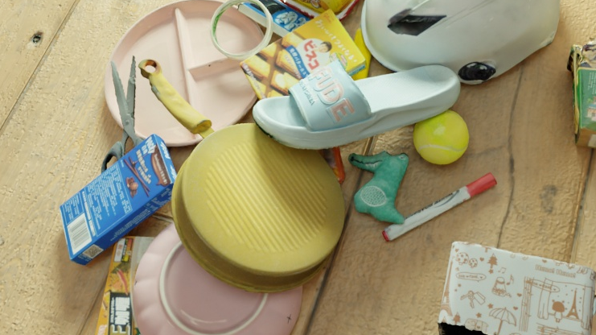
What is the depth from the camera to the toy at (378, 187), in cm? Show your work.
Edges: (384, 151), (384, 222)
True size across the view ≈ 8.5 cm
Size in the image = 222 - 151 = 71 px
Focal length ≈ 740 px
Depth = focal length × true size / size in the image = 740 × 8.5 / 71 = 88.6 cm
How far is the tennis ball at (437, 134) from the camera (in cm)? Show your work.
Edges: (412, 137), (469, 137)
True size across the view ≈ 6.7 cm
Size in the image = 469 - 412 = 57 px
Depth = focal length × true size / size in the image = 740 × 6.7 / 57 = 87.0 cm
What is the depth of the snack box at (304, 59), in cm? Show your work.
Edges: (256, 95), (361, 38)
True size across the view ≈ 15.2 cm
Size in the image = √((361 - 256)² + (95 - 38)²) = 119 px
Depth = focal length × true size / size in the image = 740 × 15.2 / 119 = 94.5 cm
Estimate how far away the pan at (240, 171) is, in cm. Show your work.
Edges: (141, 74), (340, 184)
True size across the view ≈ 26.9 cm
Size in the image = √((340 - 141)² + (184 - 74)²) = 227 px
Depth = focal length × true size / size in the image = 740 × 26.9 / 227 = 87.7 cm
